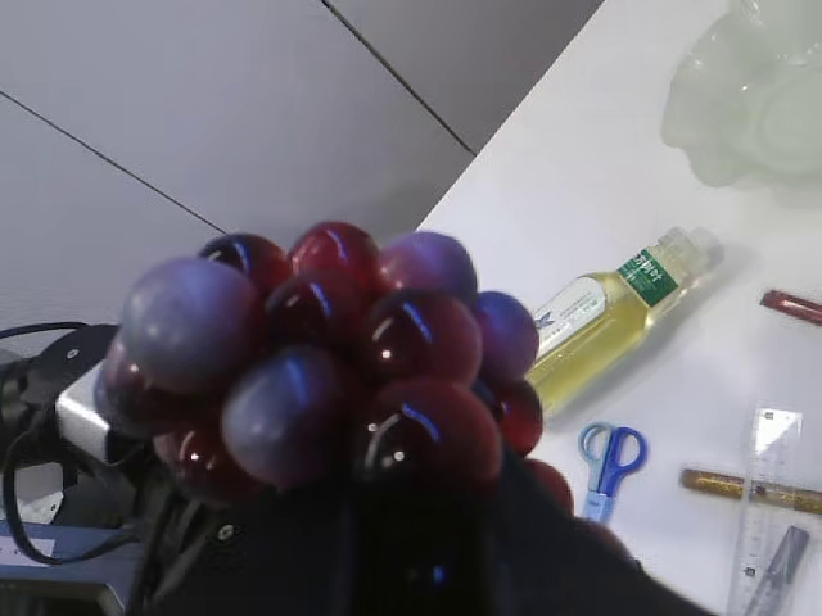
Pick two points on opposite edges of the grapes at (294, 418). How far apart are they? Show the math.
True size ≈ 1.8 cm
Endpoints: (239, 381), (340, 448)
Size in the image = √((340 − 239)² + (448 − 381)²) = 121 px
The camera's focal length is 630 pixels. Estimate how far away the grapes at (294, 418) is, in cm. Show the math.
Distance from the camera = focal length × true size / size in the image = 630 × 1.8 / 121 = 9.4 cm
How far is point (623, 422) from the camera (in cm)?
51.1
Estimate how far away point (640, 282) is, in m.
0.506
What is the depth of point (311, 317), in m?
0.097
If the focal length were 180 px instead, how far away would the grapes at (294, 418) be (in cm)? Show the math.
Distance from the camera = focal length × true size / size in the image = 180 × 1.8 / 121 = 2.7 cm
